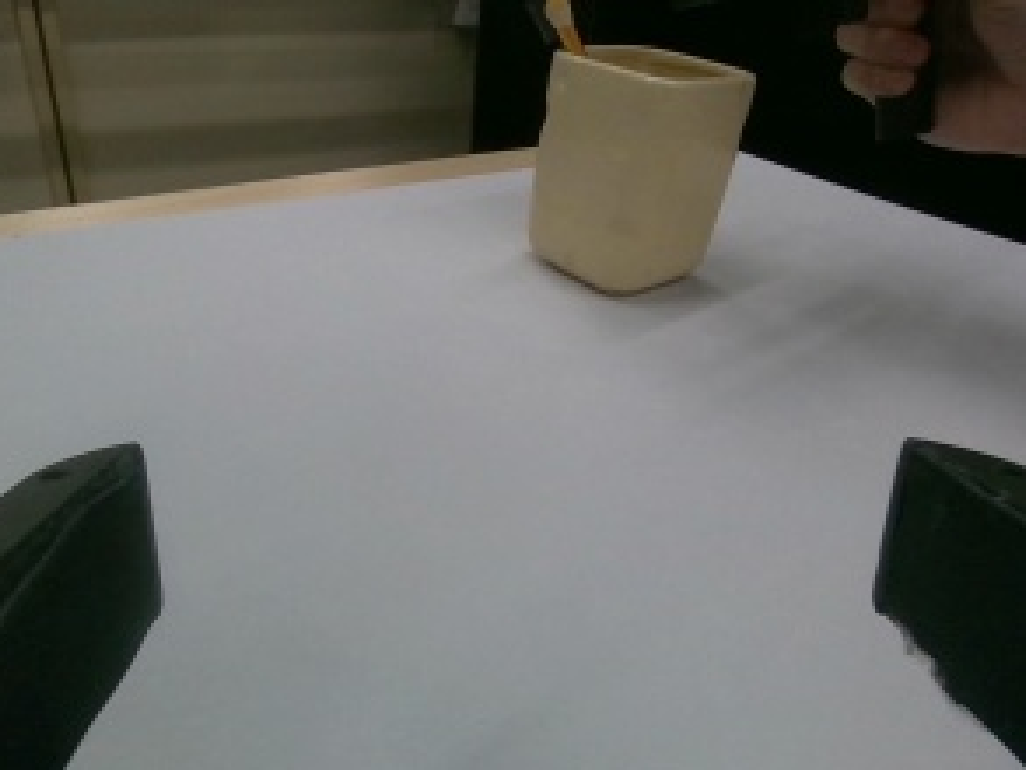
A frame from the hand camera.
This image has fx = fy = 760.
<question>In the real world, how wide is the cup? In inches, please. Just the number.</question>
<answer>3.8</answer>
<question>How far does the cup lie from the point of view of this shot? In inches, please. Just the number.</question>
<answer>13.7</answer>
